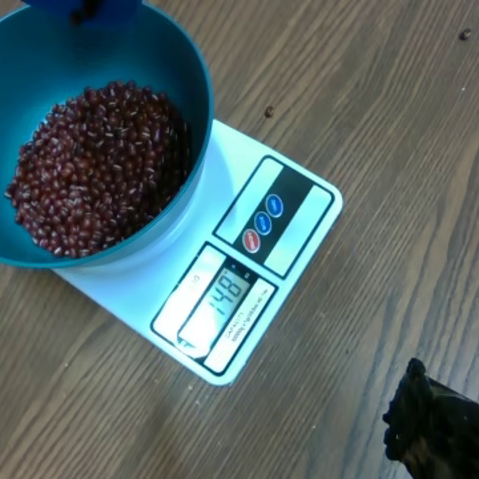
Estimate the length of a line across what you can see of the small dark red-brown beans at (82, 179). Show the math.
Physical size ≈ 12.4 cm
Opposite edges: (23, 227), (173, 106)
Apparent size = sqrt((173 - 23)^2 + (227 - 106)^2) = 193 px
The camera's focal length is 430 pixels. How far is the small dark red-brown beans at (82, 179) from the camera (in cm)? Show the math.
Distance from the camera = focal length * physical size / apparent size = 430 * 12.4 / 193 = 27.6 cm
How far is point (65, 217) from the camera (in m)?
0.268
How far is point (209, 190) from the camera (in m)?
0.293
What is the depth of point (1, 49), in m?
0.267
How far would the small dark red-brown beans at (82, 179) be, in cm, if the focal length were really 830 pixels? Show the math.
Distance from the camera = focal length * physical size / apparent size = 830 * 12.4 / 193 = 53.3 cm
